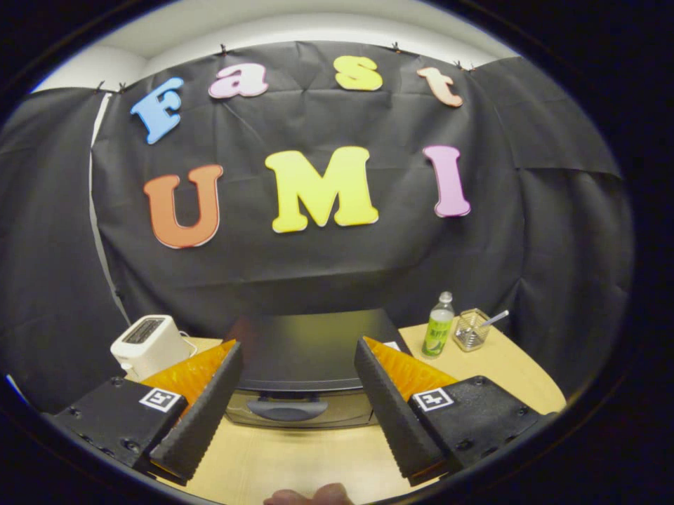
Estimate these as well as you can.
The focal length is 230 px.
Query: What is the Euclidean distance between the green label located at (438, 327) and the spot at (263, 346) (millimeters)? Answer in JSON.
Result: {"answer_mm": 387}
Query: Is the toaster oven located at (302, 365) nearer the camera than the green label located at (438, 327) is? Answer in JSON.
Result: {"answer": true}
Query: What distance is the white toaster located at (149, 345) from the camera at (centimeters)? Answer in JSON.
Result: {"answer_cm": 32}
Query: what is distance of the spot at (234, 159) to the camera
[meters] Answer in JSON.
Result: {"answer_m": 0.63}
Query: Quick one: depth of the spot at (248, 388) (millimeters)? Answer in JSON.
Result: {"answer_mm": 228}
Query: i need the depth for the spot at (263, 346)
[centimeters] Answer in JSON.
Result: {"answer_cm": 33}
